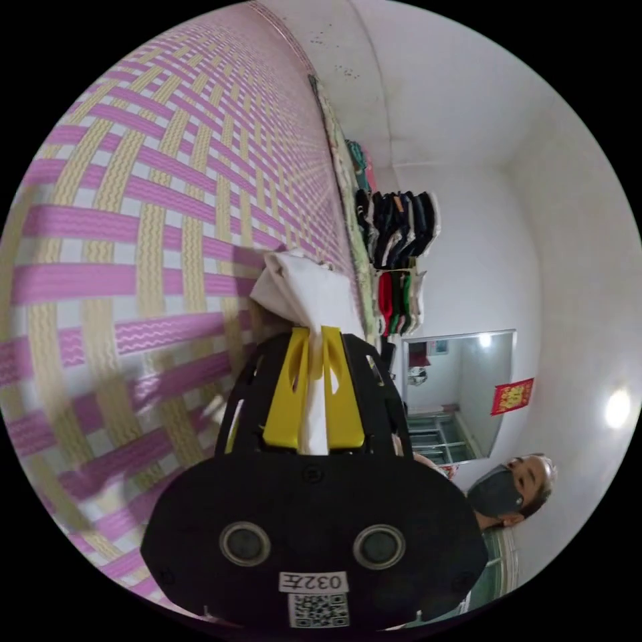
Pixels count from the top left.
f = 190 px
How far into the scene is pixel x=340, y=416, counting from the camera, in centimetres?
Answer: It's about 6.9cm away.
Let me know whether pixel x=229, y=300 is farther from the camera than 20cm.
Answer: no
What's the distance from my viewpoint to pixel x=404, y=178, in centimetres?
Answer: About 169.8cm from the camera.
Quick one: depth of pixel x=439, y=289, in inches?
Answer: Maybe 67.4in.
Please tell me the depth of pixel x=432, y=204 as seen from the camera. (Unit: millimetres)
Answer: Depth: 788mm.
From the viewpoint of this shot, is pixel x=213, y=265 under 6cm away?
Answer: no
